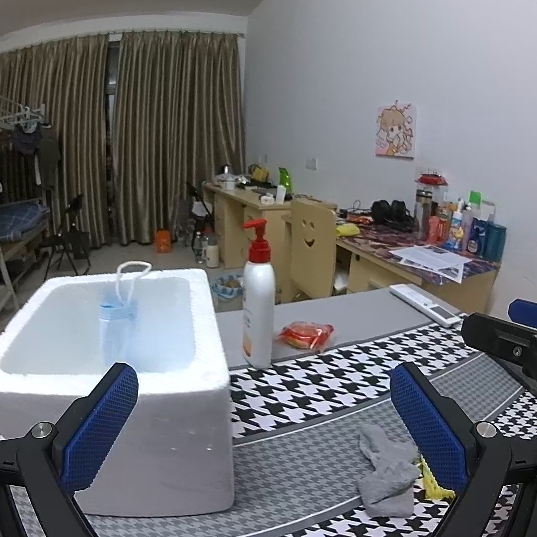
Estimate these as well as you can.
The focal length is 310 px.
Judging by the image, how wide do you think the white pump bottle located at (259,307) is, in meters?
roughly 0.04 m
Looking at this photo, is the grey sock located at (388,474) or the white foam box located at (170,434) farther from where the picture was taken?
the grey sock
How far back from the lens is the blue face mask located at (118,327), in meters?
roughly 0.27 m
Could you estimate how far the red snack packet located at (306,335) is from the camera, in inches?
roughly 18 in
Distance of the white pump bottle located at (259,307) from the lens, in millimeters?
roughly 369 mm
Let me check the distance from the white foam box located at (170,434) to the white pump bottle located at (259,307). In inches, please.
roughly 9 in
